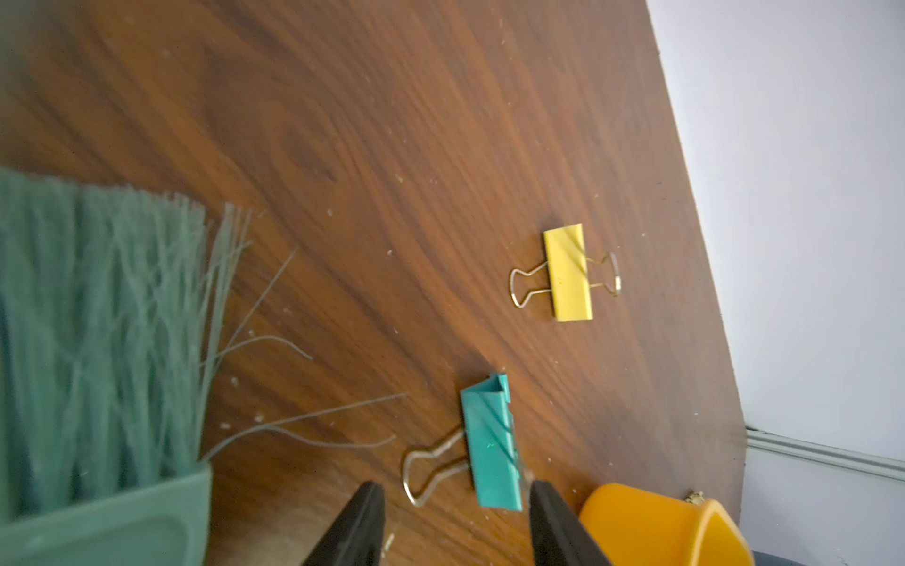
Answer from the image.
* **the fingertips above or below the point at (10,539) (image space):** above
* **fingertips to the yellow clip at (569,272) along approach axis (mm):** 110
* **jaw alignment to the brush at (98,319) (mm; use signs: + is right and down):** -80, -53
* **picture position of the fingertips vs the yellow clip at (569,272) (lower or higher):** lower
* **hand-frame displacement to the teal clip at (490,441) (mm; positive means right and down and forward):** +16, +26, +38
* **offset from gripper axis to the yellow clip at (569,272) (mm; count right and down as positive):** +67, -20
